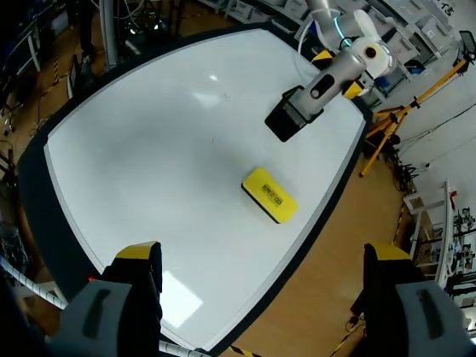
Looking through the camera, the holder is about 37.0 centimeters away.
The object referred to as the eraser is roughly 11.2 centimeters long.
